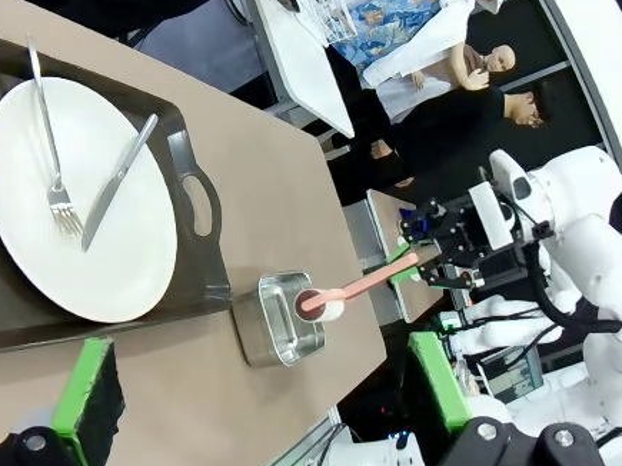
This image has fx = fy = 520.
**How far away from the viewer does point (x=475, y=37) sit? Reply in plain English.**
The range from the camera to point (x=475, y=37) is 4.369 m.

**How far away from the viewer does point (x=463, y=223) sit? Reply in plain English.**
The range from the camera to point (x=463, y=223) is 0.638 m.

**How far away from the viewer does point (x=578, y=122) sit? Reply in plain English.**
The range from the camera to point (x=578, y=122) is 4.117 m.

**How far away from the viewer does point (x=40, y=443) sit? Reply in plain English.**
The range from the camera to point (x=40, y=443) is 0.092 m.

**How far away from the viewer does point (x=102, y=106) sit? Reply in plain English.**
The range from the camera to point (x=102, y=106) is 0.525 m.

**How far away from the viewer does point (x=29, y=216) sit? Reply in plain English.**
The range from the camera to point (x=29, y=216) is 0.401 m.

